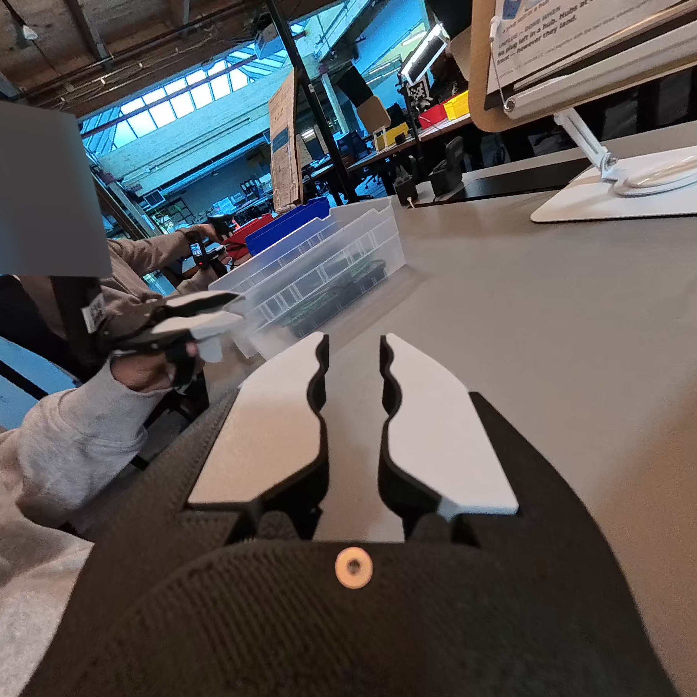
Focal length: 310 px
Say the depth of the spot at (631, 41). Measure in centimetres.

24.7 cm

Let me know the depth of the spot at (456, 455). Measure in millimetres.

74 mm

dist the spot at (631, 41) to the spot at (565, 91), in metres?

0.048 m

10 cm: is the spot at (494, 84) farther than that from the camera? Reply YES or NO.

YES

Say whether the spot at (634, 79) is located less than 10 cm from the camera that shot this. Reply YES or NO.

NO

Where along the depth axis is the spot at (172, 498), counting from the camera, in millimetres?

64 mm

